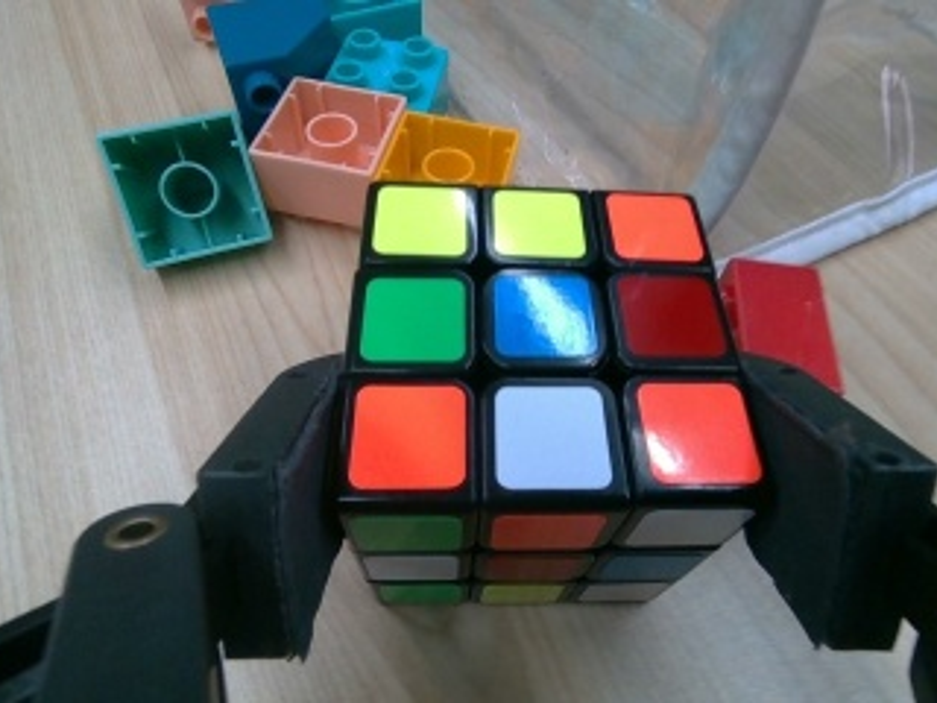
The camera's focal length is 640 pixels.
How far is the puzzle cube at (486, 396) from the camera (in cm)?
8.0
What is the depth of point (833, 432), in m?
0.068
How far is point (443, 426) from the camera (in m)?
0.077
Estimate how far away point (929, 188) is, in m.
0.191
